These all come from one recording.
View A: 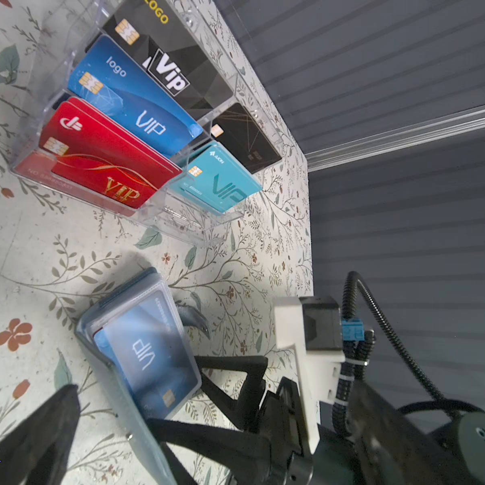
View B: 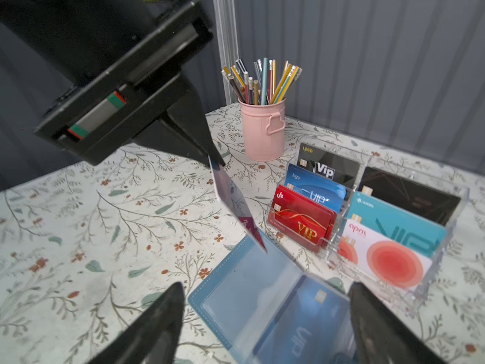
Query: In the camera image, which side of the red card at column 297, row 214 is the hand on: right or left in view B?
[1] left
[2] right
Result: 1
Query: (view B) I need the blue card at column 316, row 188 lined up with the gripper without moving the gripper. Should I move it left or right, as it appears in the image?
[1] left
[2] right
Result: 1
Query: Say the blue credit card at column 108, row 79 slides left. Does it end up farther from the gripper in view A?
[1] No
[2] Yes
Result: 2
